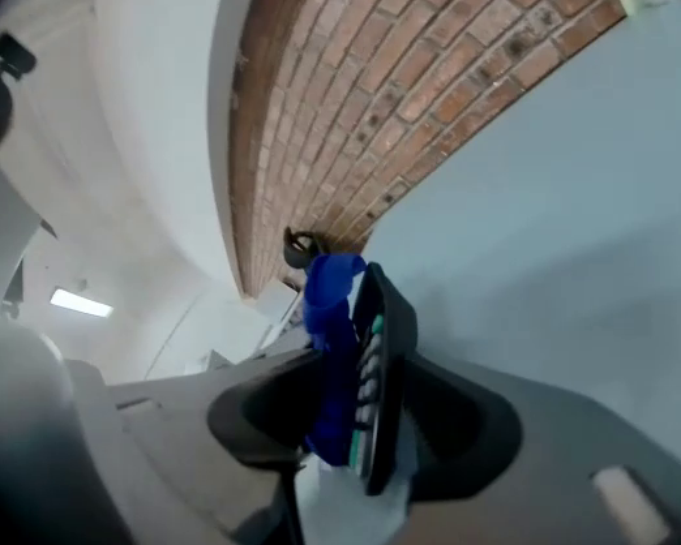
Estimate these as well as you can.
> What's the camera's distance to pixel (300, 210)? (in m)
0.848 meters
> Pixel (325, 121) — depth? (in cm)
47.1 centimeters
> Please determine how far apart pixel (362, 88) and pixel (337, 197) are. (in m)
0.374 meters
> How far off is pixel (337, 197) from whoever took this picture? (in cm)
68.5 centimeters
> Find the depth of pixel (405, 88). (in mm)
315 millimeters
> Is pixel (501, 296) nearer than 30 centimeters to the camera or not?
Yes
